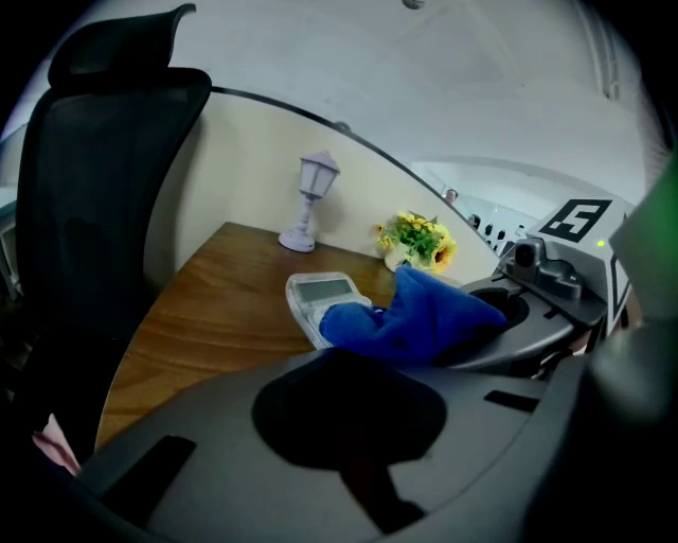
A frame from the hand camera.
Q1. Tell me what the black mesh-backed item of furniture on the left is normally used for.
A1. Sitting on

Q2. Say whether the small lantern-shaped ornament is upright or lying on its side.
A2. The lantern-shaped ornament is standing upright.

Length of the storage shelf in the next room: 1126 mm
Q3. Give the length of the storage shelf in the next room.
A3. 1126 mm

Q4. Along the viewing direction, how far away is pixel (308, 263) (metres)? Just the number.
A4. 0.276

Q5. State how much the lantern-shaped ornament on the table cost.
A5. The photo doesn't show what the lantern-shaped ornament cost, so I can't tell.

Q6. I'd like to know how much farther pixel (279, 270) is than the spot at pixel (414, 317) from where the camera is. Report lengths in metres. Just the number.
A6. 0.146

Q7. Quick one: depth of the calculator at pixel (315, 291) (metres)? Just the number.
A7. 0.173

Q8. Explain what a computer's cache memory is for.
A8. Cache memory keeps frequently used data close to the processor so it can be reached quickly.

